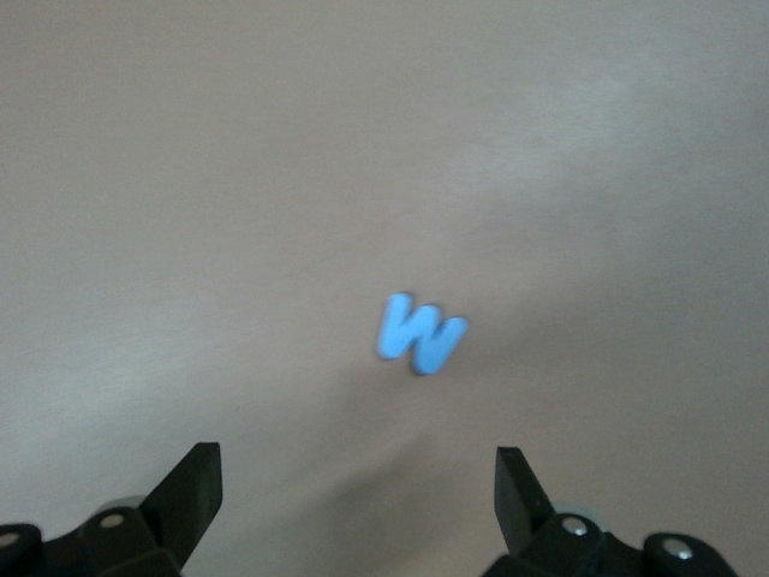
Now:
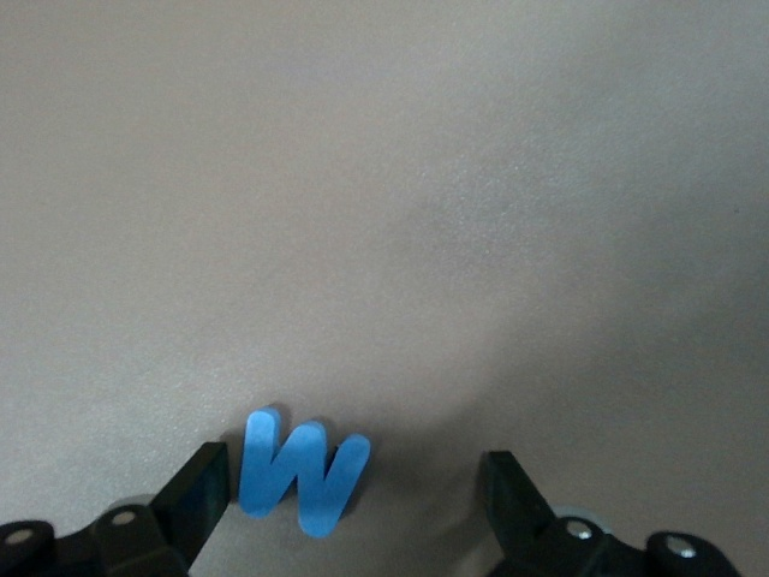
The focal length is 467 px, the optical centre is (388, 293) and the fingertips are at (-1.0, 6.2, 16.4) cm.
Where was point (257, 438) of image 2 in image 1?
[393, 310]
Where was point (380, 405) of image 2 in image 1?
[473, 300]
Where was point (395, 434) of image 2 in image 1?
[482, 321]
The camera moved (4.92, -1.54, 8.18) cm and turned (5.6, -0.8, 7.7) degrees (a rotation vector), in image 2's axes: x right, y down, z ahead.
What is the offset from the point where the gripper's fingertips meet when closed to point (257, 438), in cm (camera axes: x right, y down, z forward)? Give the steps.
In image 1: (393, 310)
Lens distortion: small
Corrected for the turn = (393, 310) rotated by (-5.6, 0.8, -7.7) degrees = (405, 355)
Shift in x = 405 - 257 = 148 px
Pixels from centre = 405 - 388 = 17 px
Depth = (focal length * move right - pixels from centre * move ahead) / shift = (467 * 4.92 - 17 * 8.18) / 148 = (2297.64 - 139.06) / 148 = 2158.58 / 148 = 14.6 cm
Right of the camera = (x - centre x) * depth / focal length = (257 - 388) * 14.6 / 467 = -4.1 cm
Down from the camera = (y - centre y) * depth / focal length = (438 - 293) * 14.6 / 467 = 4.5 cm
From the fingertips = (right, down, depth) - fingertips = (-4.1, 4.5, 14.6) - (-1.0, 6.2, 16.4) = (-3.1, -1.7, -1.8) cm
Between the fingers? no
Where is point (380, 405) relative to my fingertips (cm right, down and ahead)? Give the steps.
In image 1: (473, 300)
Lens distortion: small
Corrected for the turn = (473, 300) rotated by (-5.6, 0.8, -7.7) degrees = (483, 334)
Shift in x = 483 - 380 = 103 px
Pixels from centre = 483 - 388 = 95 px
Depth = (focal length * move right - pixels from centre * move ahead) / shift = (467 * 4.92 - 95 * 8.18) / 103 = (2297.64 - 777.1) / 103 = 1520.54 / 103 = 14.8 cm
Right of the camera = (x - centre x) * depth / focal length = (380 - 388) * 14.8 / 467 = -0.3 cm
Down from the camera = (y - centre y) * depth / focal length = (405 - 293) * 14.8 / 467 = 3.5 cm
From the fingertips = (right, down, depth) - fingertips = (-0.3, 3.5, 14.8) - (-1.0, 6.2, 16.4) = (0.7, -2.7, -1.6) cm
Between the fingers? no
